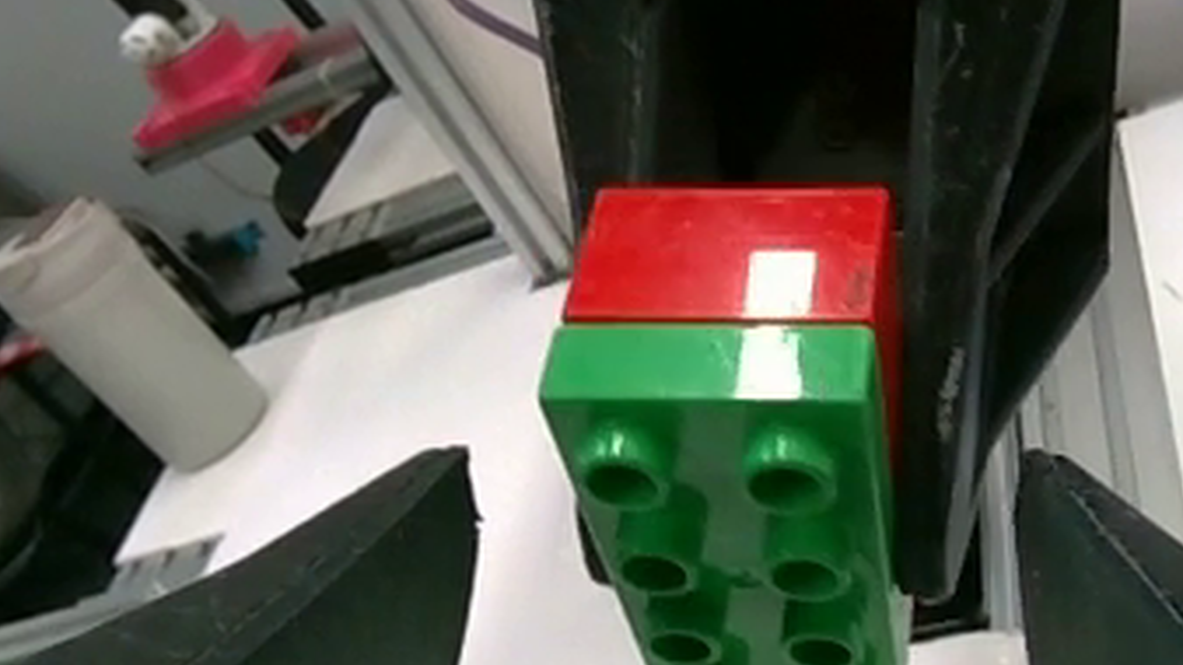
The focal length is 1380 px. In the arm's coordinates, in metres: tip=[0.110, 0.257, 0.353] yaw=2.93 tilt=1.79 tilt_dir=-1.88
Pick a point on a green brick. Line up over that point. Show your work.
Green brick: pixel (719, 446)
Spot straight below the gripper: (739, 481)
Error right in the picture ≈ 0.004 m
Error up in the picture ≈ -0.011 m (measured in the arm's xy plane; from this camera angle, the point appears above the landing spot)
Picture right, in the arm's axes = (cos(yaw), sin(yaw)) = (cos(2.93), sin(2.93)) = (-0.978, 0.210)
Picture up, in the arm's axes = (-sin(yaw), cos(yaw)) = (-0.210, -0.978)
Move = error right * picture right + error up * picture up = 0.004 * (-0.978, 0.210) + (-0.011) * (-0.210, -0.978) = (-0.002, 0.012) m
Target = tip + move = (0.110, 0.257) + (-0.002, 0.012) = (0.108, 0.269) m
Distance to move = sqrt((-0.002)^2 + 0.012^2) = 0.012 m
Lined up before the move (within 0.02 m)? 0.012 < 0.02, so yes
